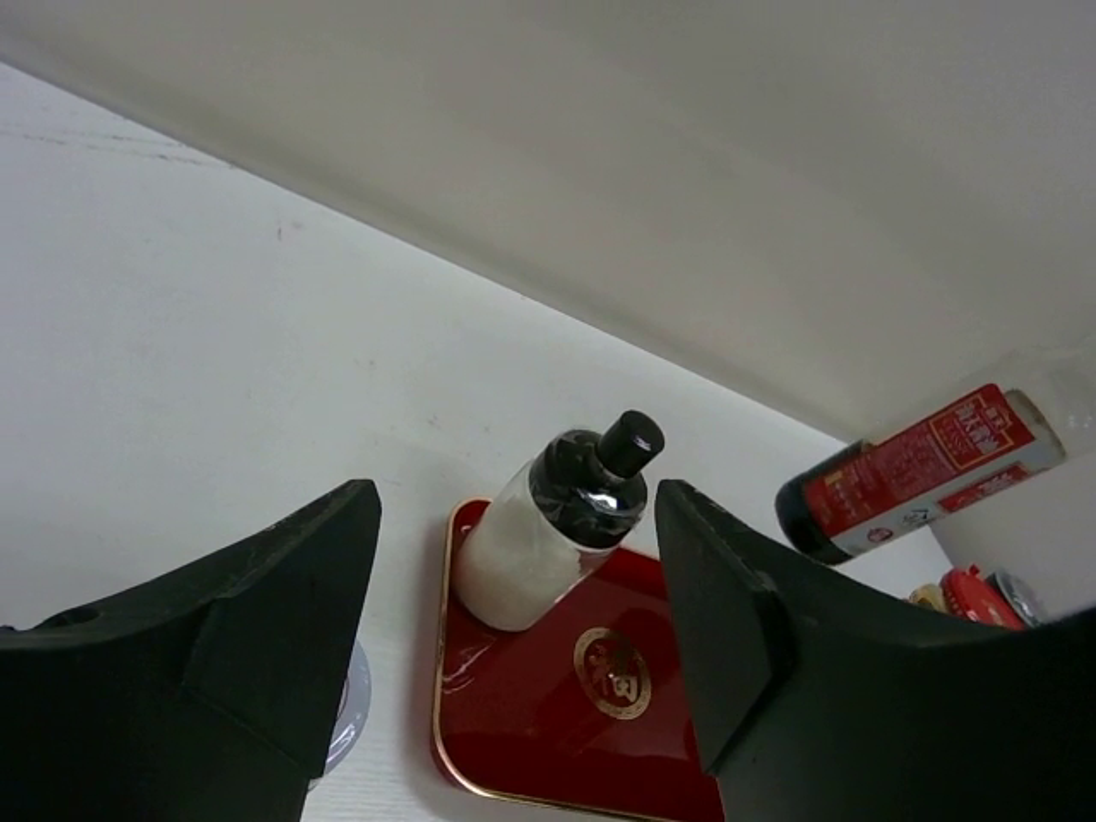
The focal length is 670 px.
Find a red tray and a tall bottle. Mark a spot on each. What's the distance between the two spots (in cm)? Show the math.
Red tray: at (565, 711), depth ≈ 36.0 cm
Tall bottle: at (971, 458), depth ≈ 28.4 cm
Difference in the image plane ≈ 22.2 cm
Depth difference = 36.0 − 28.4 = 7.6 cm
Straight-line distance = √(difference in the image plane² + depth difference²) = √(22.2² + 7.6²) = 23.5 cm
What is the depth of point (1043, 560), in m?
0.762
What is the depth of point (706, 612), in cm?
10.5
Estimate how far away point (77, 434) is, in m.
0.317
